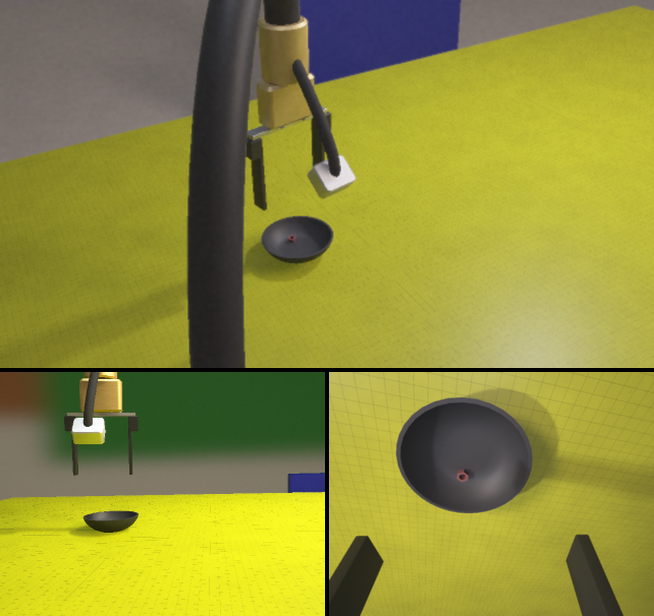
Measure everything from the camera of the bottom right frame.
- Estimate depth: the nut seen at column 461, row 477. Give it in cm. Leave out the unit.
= 19.3
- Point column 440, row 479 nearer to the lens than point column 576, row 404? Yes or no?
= No
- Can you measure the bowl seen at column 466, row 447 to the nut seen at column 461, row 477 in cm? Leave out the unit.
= 3.0
